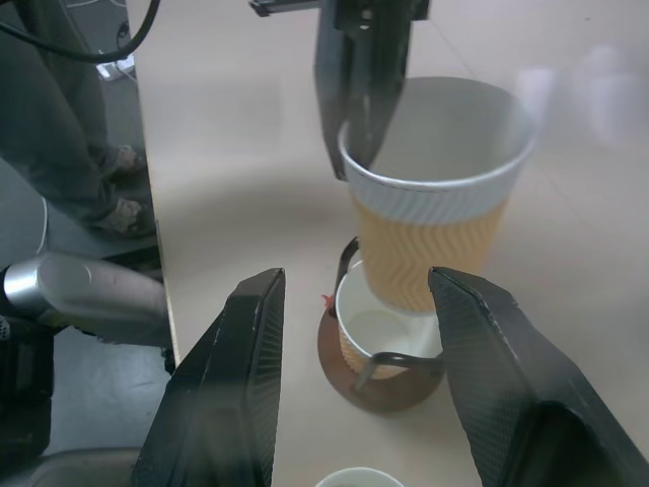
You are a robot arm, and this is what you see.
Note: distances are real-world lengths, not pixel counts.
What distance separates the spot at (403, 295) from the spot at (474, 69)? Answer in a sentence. It's about 42.1 centimeters.
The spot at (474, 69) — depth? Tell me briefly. Looks like 49.2 centimeters.
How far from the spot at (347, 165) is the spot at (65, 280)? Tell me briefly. Best guess: 38.4 centimeters.
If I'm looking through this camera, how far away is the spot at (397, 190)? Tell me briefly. Estimated at 13.6 centimeters.
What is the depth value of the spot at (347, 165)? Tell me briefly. 15.0 centimeters.
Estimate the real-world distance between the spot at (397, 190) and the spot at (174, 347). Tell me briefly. roughly 25.7 centimeters
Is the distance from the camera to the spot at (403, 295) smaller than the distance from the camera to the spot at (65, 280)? yes
